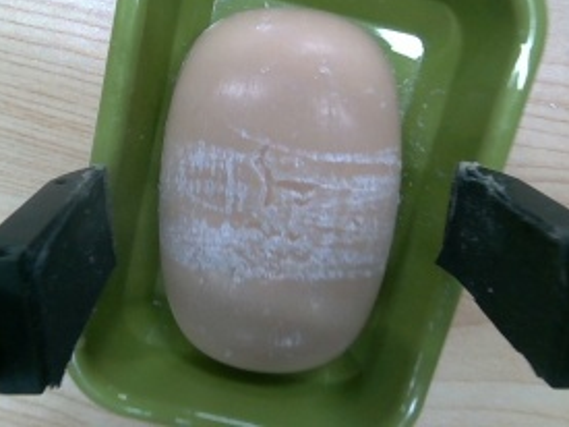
Could you tell me how long the beige oval soap bar at pixel (280, 173) is in the real world? Round it. Answer in a sentence. The span of the beige oval soap bar at pixel (280, 173) along its longest direction is 0.07 m.
Would the beige oval soap bar at pixel (280, 173) make it through a 0.018 m-wide passage? True or false? False.
Depth of the beige oval soap bar at pixel (280, 173) from the viewer? Round it. Answer in a sentence. Looking through the camera, the beige oval soap bar at pixel (280, 173) is about 0.08 m away.
